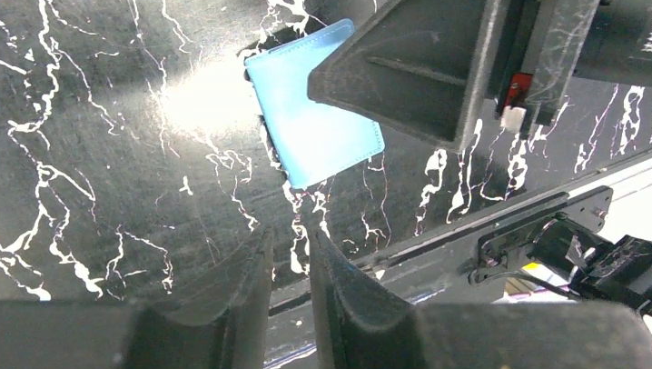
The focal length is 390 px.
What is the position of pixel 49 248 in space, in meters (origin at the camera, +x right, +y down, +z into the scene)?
(-0.195, 0.045, 0.260)

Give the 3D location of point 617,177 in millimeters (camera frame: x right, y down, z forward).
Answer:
(362, -8, 515)

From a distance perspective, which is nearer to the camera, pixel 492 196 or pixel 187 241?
pixel 187 241

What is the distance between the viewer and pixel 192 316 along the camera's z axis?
0.07 meters

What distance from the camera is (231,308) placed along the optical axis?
0.247 ft

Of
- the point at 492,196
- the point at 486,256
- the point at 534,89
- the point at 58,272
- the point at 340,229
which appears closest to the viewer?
the point at 534,89

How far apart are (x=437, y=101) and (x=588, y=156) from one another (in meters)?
0.41

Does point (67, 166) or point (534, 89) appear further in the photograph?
point (67, 166)

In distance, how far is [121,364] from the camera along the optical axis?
3.5 centimetres

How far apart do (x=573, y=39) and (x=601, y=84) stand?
366 mm

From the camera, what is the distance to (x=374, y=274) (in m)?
0.41

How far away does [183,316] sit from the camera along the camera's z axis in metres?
0.07

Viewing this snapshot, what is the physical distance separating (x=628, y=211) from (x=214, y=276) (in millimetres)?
638

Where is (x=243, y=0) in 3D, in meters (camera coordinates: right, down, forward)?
(-0.052, -0.117, 0.246)

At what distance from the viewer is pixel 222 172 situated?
0.952 ft

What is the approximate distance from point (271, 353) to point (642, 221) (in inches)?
21.69

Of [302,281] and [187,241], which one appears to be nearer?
[187,241]

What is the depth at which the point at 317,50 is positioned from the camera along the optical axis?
0.886ft

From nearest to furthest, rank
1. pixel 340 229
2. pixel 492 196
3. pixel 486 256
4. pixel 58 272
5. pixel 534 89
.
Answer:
pixel 534 89, pixel 58 272, pixel 340 229, pixel 492 196, pixel 486 256

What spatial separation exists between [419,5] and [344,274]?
0.347 feet

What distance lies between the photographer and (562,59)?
0.13 metres

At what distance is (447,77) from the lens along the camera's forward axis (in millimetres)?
147

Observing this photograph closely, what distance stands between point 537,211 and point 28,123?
0.50 m
